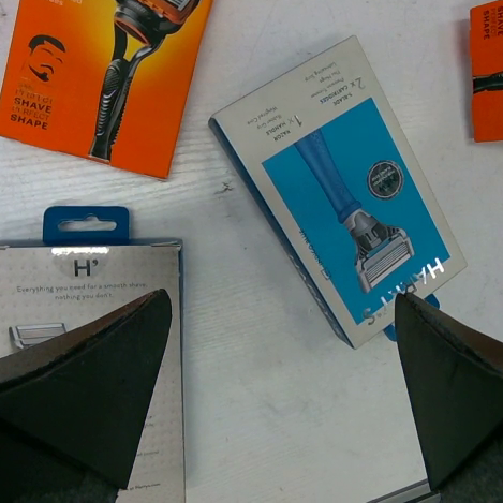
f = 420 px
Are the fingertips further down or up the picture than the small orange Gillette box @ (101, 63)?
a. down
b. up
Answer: a.
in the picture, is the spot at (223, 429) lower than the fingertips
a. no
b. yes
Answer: b.
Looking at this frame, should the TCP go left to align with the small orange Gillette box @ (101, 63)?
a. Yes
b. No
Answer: a.
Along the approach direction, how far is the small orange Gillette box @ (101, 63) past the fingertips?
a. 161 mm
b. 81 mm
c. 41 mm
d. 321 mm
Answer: a.
